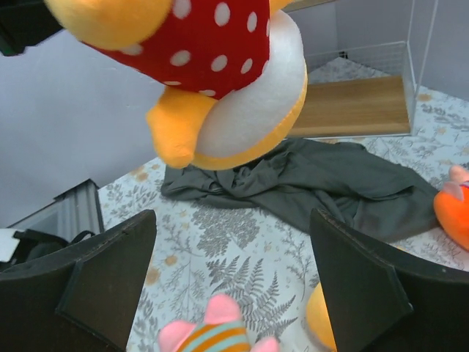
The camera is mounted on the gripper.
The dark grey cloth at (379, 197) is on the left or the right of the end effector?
I'm going with right.
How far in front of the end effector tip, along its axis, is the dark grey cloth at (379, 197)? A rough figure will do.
I'd say 18 centimeters.
